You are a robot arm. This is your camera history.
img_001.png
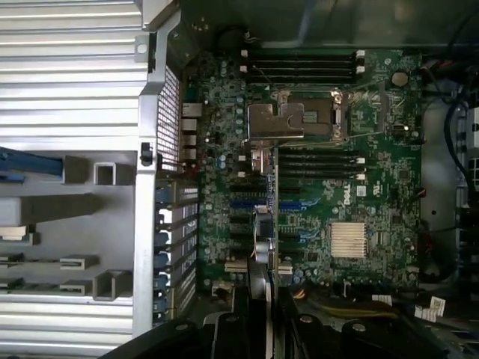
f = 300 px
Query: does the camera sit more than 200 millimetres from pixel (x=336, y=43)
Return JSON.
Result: {"value": true}
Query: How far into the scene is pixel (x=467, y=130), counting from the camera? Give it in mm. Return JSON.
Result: {"value_mm": 303}
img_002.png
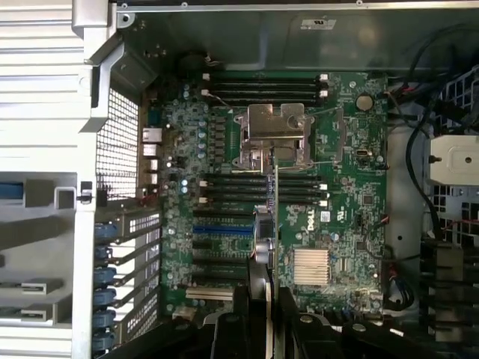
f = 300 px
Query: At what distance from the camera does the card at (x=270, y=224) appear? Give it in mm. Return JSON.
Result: {"value_mm": 136}
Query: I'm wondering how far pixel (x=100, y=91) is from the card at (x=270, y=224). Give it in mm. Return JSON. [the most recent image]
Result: {"value_mm": 205}
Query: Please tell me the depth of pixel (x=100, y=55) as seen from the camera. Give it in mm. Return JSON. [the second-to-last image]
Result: {"value_mm": 430}
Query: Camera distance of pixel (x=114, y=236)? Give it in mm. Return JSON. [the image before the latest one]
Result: {"value_mm": 415}
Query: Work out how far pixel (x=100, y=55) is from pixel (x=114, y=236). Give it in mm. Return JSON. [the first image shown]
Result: {"value_mm": 265}
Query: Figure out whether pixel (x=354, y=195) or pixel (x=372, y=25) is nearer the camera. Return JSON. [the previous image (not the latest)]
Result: {"value": "pixel (x=372, y=25)"}
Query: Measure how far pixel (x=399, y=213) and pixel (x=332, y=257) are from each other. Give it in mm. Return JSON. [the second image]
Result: {"value_mm": 103}
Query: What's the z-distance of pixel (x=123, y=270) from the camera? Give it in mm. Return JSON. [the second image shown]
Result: {"value_mm": 289}
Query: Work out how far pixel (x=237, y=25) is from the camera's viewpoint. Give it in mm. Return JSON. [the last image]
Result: {"value_mm": 279}
